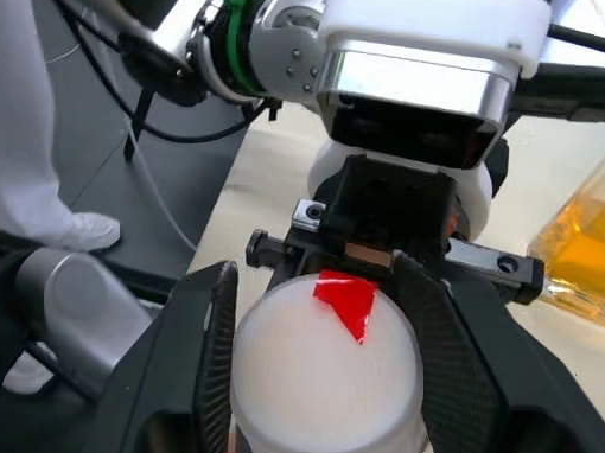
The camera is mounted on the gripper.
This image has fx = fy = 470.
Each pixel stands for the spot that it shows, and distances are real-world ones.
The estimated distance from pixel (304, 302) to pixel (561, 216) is 32.2 centimetres.
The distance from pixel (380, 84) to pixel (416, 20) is 1.4 centimetres.
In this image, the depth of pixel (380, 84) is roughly 9.4 centimetres.
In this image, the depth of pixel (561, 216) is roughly 35.3 centimetres.
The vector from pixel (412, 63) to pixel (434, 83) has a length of 0.6 centimetres.
